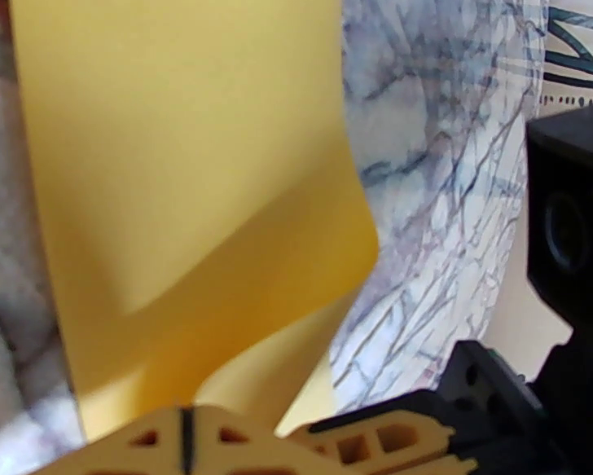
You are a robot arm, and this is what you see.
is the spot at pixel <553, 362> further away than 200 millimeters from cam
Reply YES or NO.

NO.

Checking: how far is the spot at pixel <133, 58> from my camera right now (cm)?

8.3 centimeters.

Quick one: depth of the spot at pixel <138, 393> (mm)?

111 millimeters.

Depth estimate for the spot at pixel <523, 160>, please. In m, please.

0.539 meters.

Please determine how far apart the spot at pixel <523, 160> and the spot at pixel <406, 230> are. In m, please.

0.372 meters.

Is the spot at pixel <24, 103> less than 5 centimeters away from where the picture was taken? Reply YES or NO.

NO.

